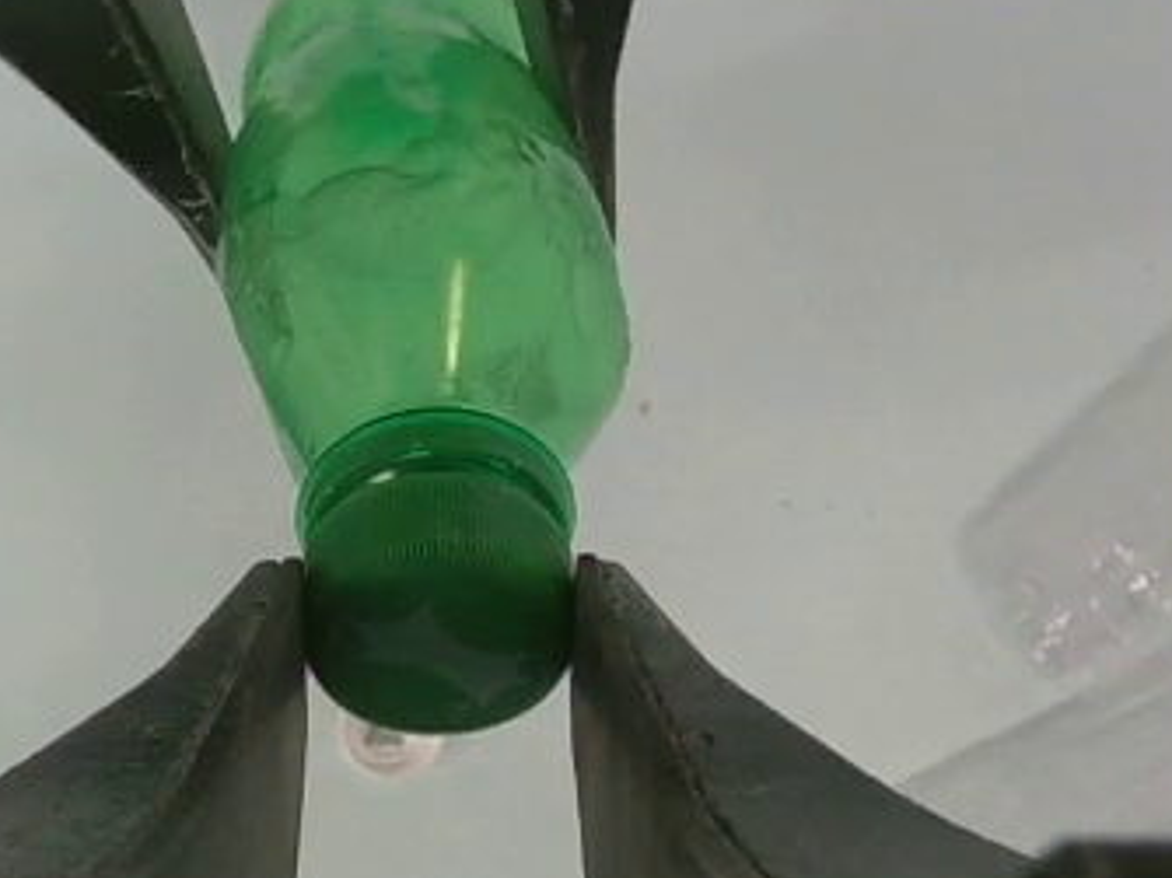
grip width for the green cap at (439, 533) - 0.03 m
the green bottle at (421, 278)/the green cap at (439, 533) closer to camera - the green cap
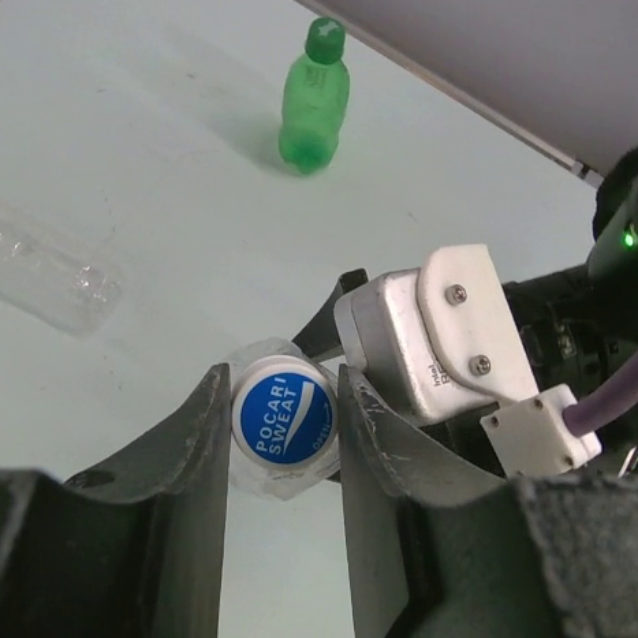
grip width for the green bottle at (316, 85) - 0.06 m
